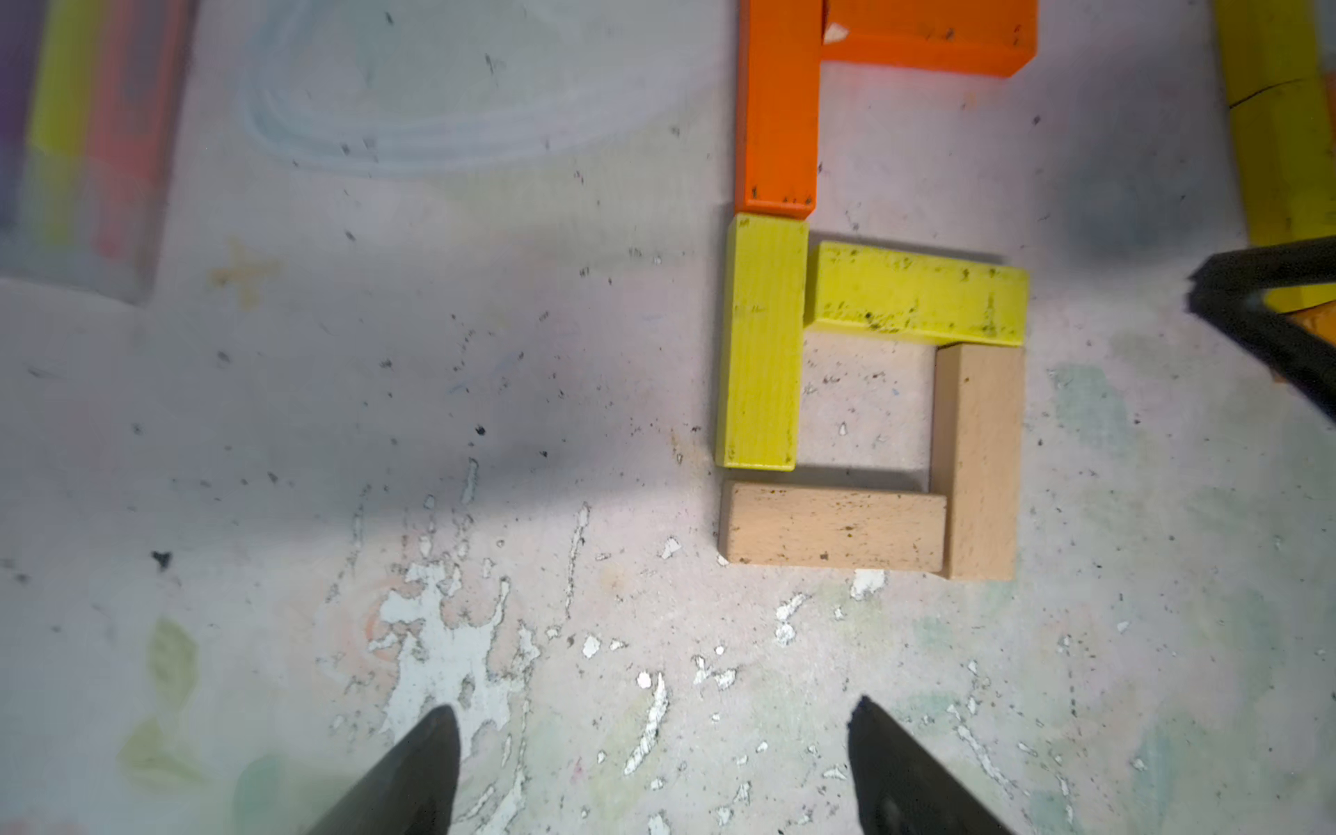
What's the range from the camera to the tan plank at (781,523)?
roughly 17.8 centimetres
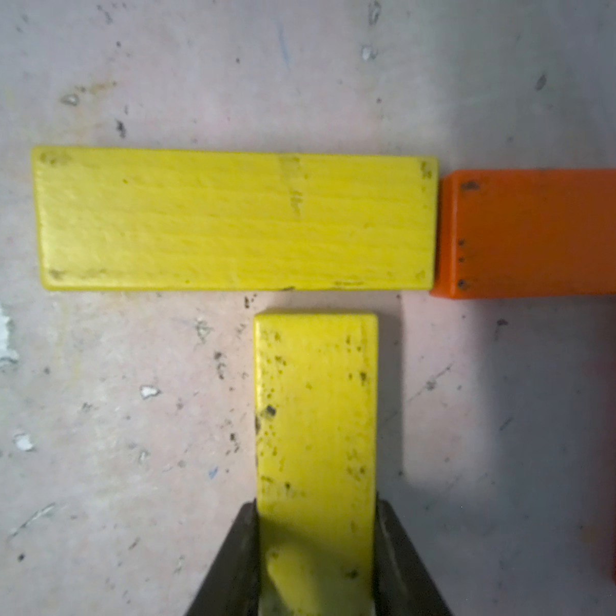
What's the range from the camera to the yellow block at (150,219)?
roughly 7.9 centimetres
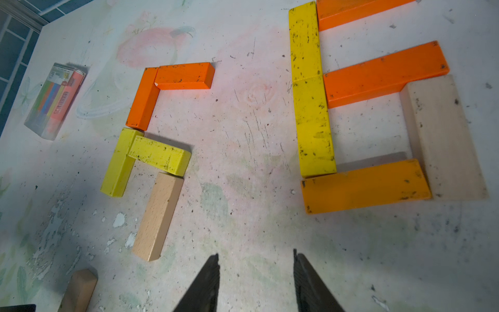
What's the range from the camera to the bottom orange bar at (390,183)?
roughly 13.3 centimetres
